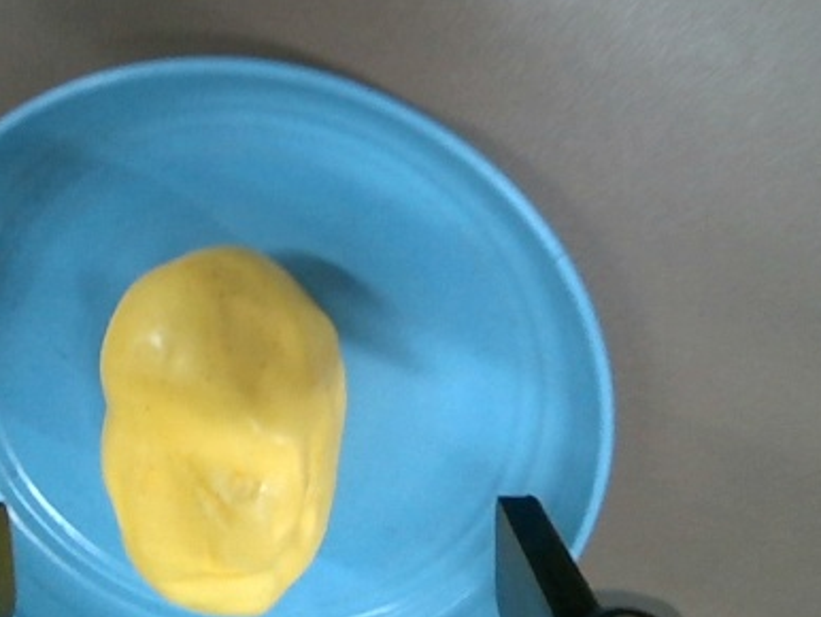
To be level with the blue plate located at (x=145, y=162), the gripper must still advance 0.057 metres.
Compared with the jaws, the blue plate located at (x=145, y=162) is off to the left.
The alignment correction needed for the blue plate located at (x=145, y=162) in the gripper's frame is 0.031 metres left and 0.068 metres up.
